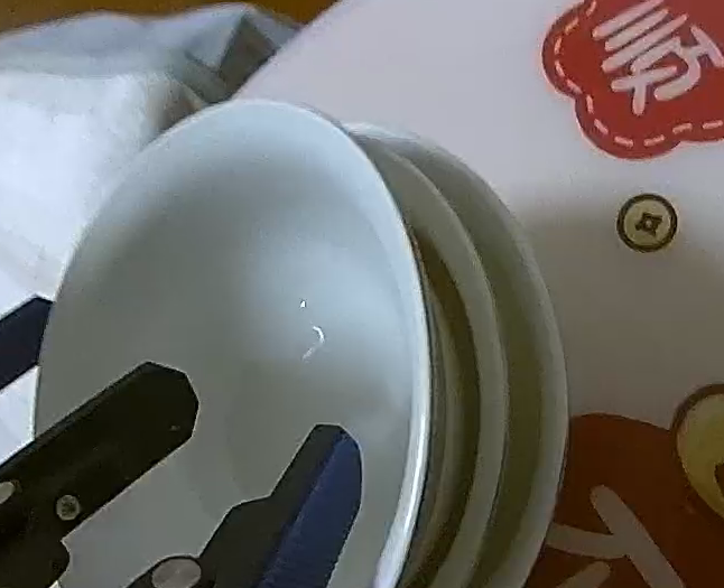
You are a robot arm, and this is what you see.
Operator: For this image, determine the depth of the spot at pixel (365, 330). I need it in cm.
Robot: Around 15.7 cm.
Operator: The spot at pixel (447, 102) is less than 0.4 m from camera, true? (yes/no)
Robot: Yes
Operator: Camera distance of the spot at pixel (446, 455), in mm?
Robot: Roughly 105 mm from the viewpoint.
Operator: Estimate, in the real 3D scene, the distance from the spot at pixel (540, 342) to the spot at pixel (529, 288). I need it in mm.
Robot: Just about 10 mm.
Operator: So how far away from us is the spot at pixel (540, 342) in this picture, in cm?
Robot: Looks like 11.6 cm.
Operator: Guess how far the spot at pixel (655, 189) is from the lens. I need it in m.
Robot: Its depth is about 0.176 m.
